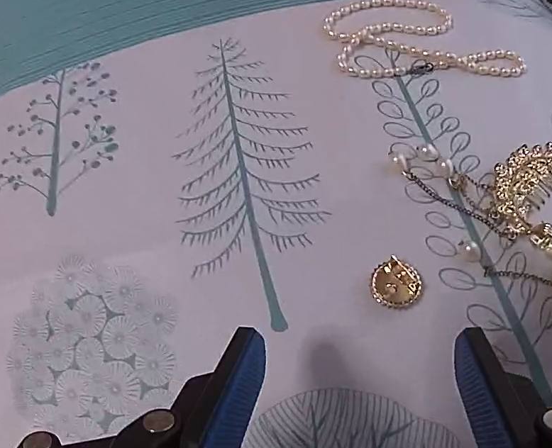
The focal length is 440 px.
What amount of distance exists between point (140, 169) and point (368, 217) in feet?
0.354

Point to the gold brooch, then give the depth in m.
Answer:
(398, 283), 0.160 m

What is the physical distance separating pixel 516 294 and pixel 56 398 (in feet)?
0.638

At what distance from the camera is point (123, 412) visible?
153mm

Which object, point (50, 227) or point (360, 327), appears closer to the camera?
point (360, 327)

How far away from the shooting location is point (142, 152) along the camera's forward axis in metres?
0.204

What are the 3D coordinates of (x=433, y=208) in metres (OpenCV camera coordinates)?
(0.065, -0.007, 0.171)

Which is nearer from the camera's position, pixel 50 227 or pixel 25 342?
pixel 25 342

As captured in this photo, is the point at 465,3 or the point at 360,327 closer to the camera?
the point at 360,327

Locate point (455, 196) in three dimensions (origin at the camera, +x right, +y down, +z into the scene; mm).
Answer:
(75, -12, 173)

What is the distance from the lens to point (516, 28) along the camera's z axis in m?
0.215

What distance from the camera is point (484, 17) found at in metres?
0.221

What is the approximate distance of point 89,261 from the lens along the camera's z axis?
183 millimetres

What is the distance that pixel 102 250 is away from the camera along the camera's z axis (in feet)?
0.605

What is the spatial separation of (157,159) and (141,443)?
148 mm

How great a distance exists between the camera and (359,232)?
0.172 m

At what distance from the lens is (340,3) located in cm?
23.7

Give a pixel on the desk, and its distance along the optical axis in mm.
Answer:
(103, 169), 204 mm

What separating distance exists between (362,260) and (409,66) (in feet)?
0.361
